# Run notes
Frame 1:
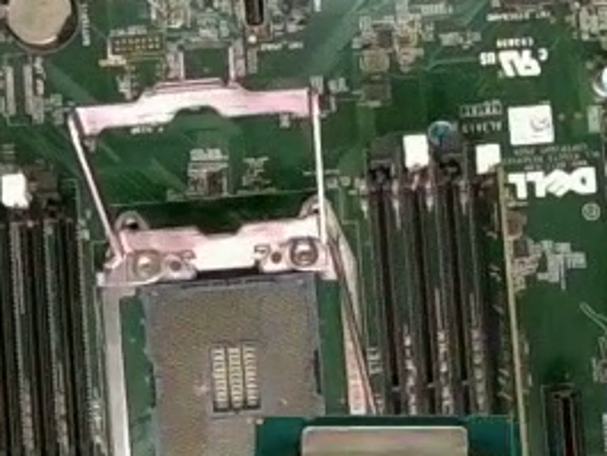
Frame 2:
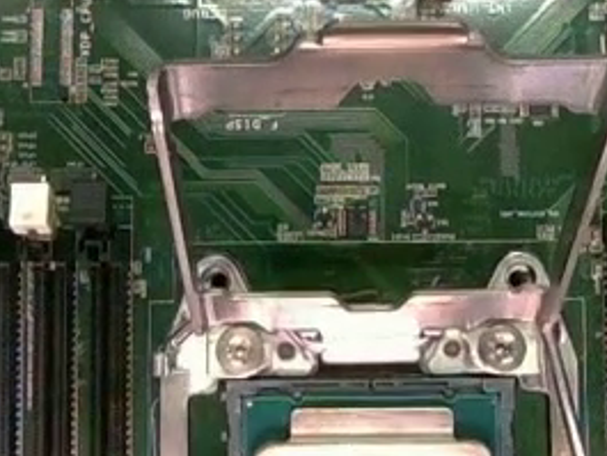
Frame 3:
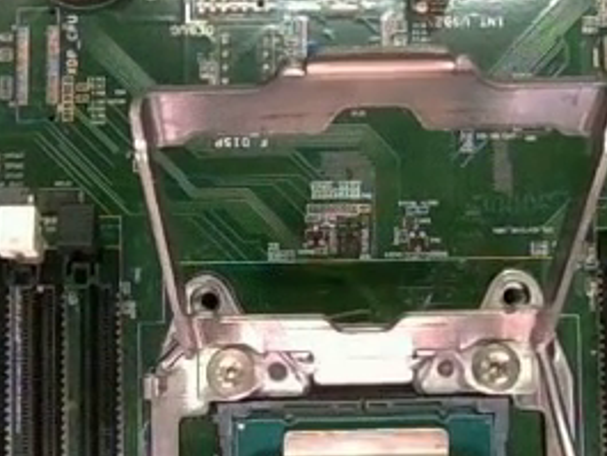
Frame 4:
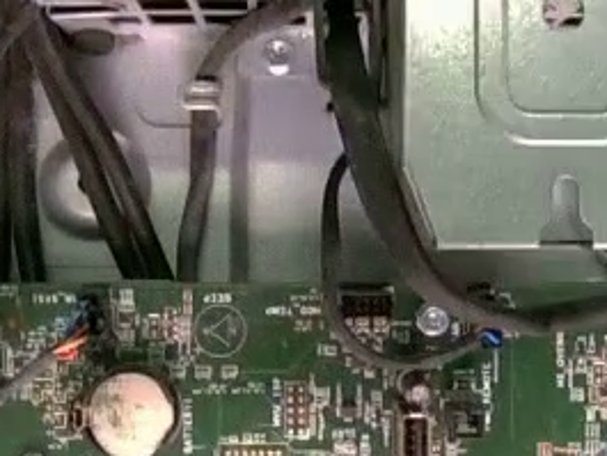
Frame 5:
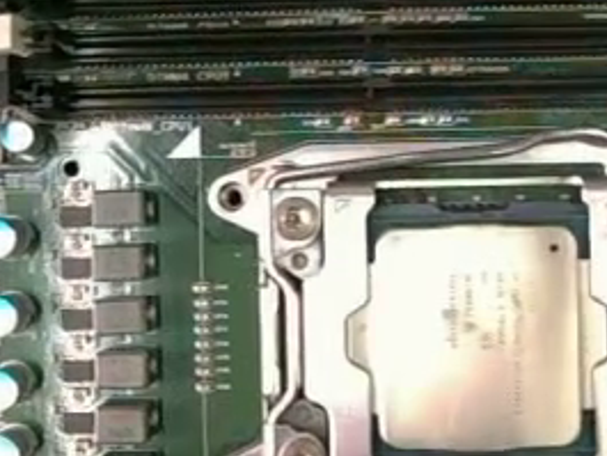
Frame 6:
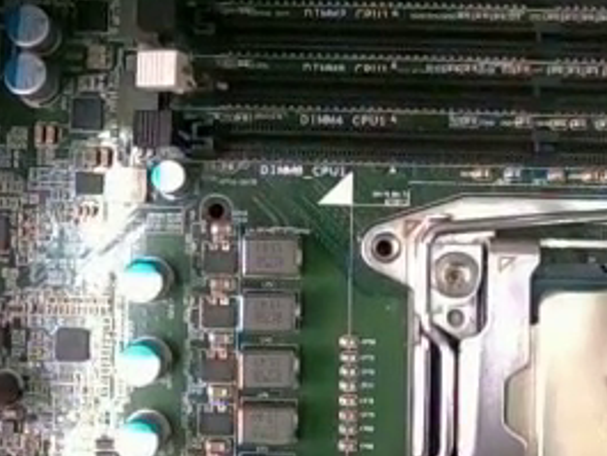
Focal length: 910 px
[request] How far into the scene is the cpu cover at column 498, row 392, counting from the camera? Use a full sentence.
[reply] Relative to the camera, the cpu cover at column 498, row 392 sits at a depth of 16.4 centimeters.
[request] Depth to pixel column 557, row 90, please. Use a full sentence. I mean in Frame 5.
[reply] The distance between the lens and pixel column 557, row 90 is 17.7 centimeters.
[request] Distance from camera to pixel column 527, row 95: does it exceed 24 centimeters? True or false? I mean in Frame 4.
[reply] False
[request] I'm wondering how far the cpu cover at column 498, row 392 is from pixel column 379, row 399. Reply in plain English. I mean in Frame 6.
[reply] Straight-line distance, pixel column 379, row 399 to the cpu cover at column 498, row 392: 2.2 centimeters.
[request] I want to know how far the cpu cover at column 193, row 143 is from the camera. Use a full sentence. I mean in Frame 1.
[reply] The photo places the cpu cover at column 193, row 143 at a depth of 27.4 centimeters.
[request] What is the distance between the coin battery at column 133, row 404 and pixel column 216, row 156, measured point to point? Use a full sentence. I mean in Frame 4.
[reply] Going straight from the coin battery at column 133, row 404 to pixel column 216, row 156 covers 6.5 centimeters.
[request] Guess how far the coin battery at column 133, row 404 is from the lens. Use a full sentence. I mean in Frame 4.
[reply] As far as I can tell, the coin battery at column 133, row 404 is 20.9 centimeters from the camera.
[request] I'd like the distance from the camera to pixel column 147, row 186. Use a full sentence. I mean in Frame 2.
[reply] The estimated depth of pixel column 147, row 186 from the camera is 16.9 centimeters.
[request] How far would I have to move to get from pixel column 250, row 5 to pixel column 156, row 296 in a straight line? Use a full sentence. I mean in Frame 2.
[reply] Taking depth into account, pixel column 250, row 5 and pixel column 156, row 296 are 5.7 centimeters apart.
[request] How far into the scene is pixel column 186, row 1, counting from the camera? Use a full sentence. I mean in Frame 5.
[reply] The distance between the lens and pixel column 186, row 1 is 17.9 centimeters.
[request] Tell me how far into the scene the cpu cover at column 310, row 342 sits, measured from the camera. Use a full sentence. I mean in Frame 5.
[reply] The cpu cover at column 310, row 342 appears at a camera distance of 17.4 centimeters.
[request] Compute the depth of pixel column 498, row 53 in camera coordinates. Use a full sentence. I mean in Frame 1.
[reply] As far as I can tell, pixel column 498, row 53 is 27.5 centimeters from the camera.
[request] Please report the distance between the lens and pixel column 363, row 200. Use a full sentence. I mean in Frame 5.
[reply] The photo places pixel column 363, row 200 at a depth of 17.2 centimeters.
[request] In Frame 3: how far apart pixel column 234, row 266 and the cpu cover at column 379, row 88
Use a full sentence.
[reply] Going straight from pixel column 234, row 266 to the cpu cover at column 379, row 88 covers 6.5 centimeters.
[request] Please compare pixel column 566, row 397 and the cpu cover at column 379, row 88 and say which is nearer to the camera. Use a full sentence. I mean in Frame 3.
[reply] Out of pixel column 566, row 397 and the cpu cover at column 379, row 88, closest to the camera is the cpu cover at column 379, row 88.
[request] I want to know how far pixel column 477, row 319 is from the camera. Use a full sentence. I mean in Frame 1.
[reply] The distance from the camera to pixel column 477, row 319 is 26.8 centimeters.
